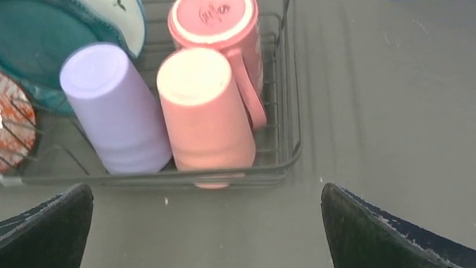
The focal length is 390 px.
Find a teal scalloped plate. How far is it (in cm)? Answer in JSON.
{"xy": [7, 24], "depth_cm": 38.0}
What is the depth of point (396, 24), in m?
0.498
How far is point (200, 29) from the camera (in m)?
0.348
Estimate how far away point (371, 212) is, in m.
0.109
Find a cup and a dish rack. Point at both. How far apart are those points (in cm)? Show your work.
Cup: pixel (114, 104), depth ≈ 32.1 cm
Dish rack: pixel (62, 158), depth ≈ 46.6 cm
Offset in the image plane ≈ 11.4 cm
Depth offset = 46.6 - 32.1 = 14.5 cm
Total distance = √(offset in the image plane² + depth offset²) = √(11.4² + 14.5²) = 18.4 cm
